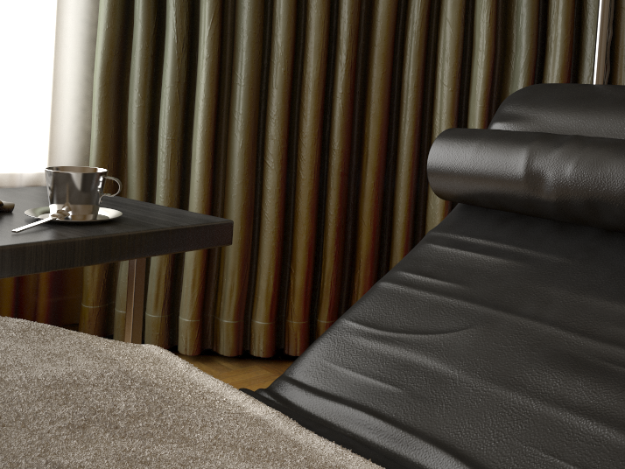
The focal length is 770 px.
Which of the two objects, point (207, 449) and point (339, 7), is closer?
point (207, 449)

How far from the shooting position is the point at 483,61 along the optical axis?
2.06 meters

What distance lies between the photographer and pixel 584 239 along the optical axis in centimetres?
118

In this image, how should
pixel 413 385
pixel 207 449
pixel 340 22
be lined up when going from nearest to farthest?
pixel 207 449 < pixel 413 385 < pixel 340 22

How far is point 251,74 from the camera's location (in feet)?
6.80

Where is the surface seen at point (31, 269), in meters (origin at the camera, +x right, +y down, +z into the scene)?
(-0.38, 0.04, 1.08)

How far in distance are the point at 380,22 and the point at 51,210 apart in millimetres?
1172

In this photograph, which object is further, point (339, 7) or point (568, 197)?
point (339, 7)

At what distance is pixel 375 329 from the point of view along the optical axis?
3.85 feet

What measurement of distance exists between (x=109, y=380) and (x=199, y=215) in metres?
0.69

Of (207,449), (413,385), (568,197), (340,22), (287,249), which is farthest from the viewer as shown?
(287,249)

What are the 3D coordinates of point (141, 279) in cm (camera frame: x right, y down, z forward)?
(-34, 9, 156)

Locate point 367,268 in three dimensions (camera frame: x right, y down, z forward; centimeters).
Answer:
(16, 9, 223)

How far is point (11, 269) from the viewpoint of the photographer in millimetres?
1054

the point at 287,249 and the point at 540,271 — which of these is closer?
the point at 540,271

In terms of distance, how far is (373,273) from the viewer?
7.36ft

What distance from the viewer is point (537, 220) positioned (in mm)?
1258

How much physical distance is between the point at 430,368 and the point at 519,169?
1.11 ft

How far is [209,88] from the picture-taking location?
2.07m

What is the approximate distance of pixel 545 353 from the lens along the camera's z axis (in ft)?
3.34

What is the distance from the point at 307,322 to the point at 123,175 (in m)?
0.67

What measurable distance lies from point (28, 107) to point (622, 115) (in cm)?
158

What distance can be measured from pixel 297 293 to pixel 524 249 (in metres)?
1.07
